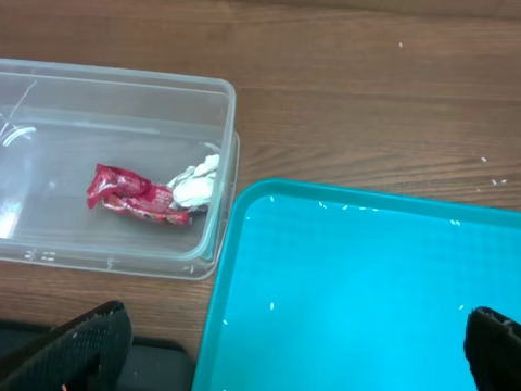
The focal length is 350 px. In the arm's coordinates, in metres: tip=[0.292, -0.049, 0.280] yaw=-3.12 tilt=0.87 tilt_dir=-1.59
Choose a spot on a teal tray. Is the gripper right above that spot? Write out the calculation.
Teal tray: at (359, 270)
Where the gripper would land: (281, 342)
Gap right in the image ~ 0.084 m
Gap up in the image ~ 0.074 m
Image right, in the arm's axes = (cos(yaw), sin(yaw)) = (cos(-3.12), sin(-3.12)) = (-1.000, -0.022)
Image up, in the arm's axes = (-sin(yaw), cos(yaw)) = (0.022, -1.000)
Move = gap right * image right + gap up * image up = 0.084 * (-1.000, -0.022) + 0.074 * (0.022, -1.000) = (-0.082, -0.076) m
Target = tip + move = (0.292, -0.049) + (-0.082, -0.076) = (0.210, -0.125) m
Distance to move = sqrt((-0.082)**2 + (-0.076)**2) = 0.112 m
Lined up (within 0.02 m)? 0.112 >= 0.02, so no
